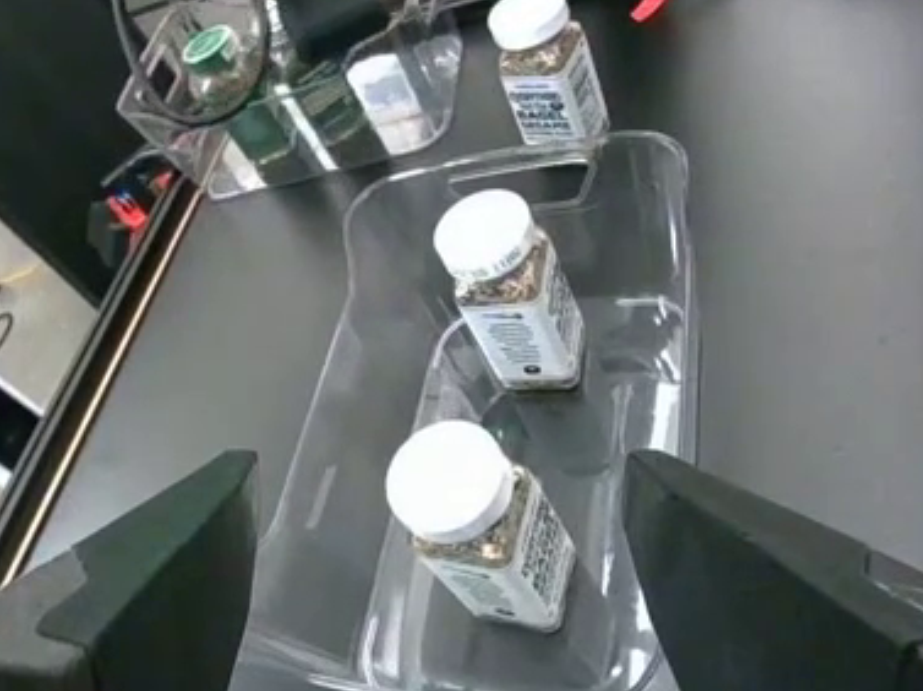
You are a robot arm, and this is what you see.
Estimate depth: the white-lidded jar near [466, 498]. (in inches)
11.0 inches from the camera.

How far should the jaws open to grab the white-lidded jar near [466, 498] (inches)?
Approximately 2.2 inches.

